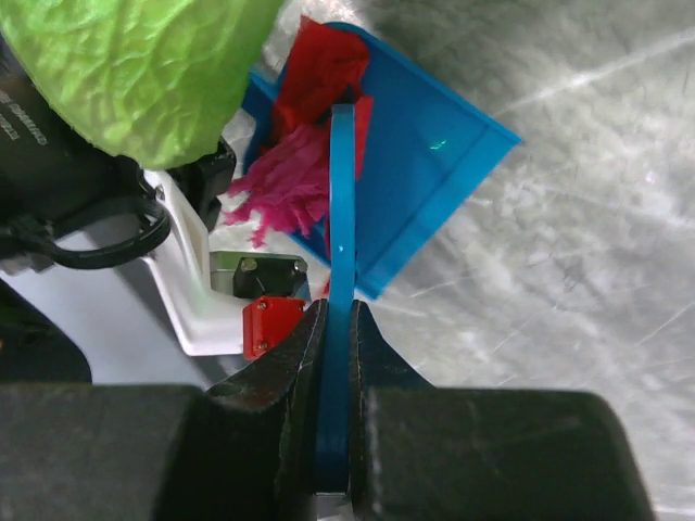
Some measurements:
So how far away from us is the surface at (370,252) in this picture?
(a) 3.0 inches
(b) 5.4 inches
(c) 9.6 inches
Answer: (c)
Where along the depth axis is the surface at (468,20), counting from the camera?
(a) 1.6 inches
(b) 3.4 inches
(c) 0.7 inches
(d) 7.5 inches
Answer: (d)
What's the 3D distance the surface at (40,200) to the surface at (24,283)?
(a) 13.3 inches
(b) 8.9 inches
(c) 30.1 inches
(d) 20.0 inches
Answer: (d)
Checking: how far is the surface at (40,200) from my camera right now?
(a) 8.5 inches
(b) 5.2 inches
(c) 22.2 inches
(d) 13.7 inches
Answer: (b)
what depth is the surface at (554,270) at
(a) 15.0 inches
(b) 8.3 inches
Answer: (b)
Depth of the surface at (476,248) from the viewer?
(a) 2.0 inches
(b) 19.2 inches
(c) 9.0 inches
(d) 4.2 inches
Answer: (c)
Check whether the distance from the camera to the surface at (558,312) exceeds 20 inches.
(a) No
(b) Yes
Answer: (a)
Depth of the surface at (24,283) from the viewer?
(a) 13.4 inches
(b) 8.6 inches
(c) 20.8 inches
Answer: (c)
